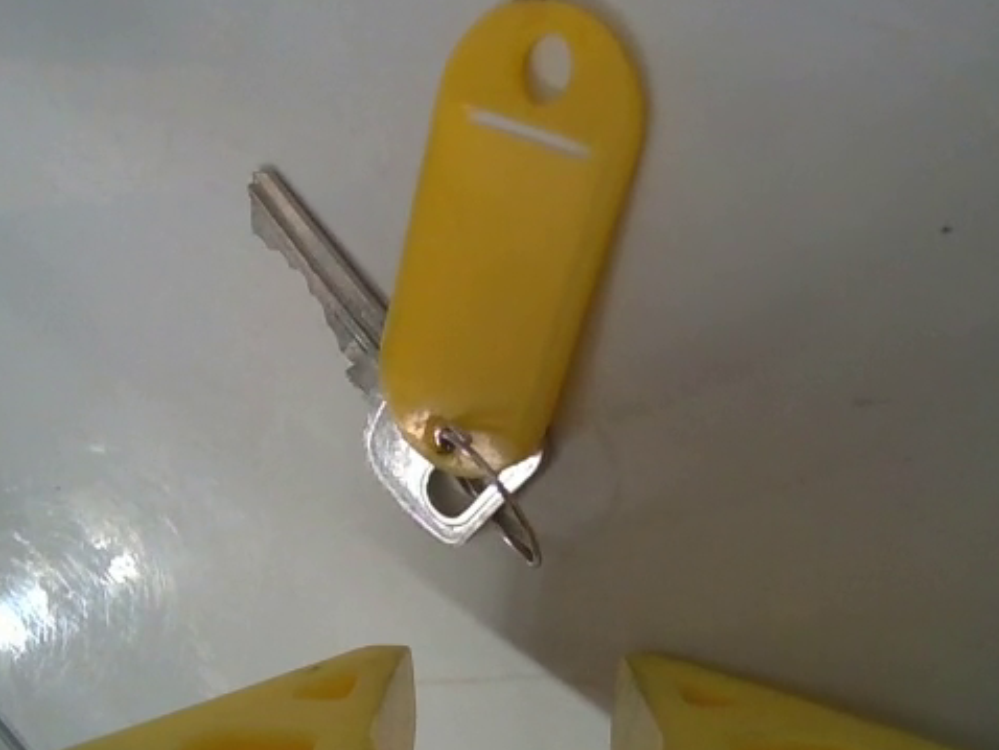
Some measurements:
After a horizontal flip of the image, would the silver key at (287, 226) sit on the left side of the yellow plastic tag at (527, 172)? no
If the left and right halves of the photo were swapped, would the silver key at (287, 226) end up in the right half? yes
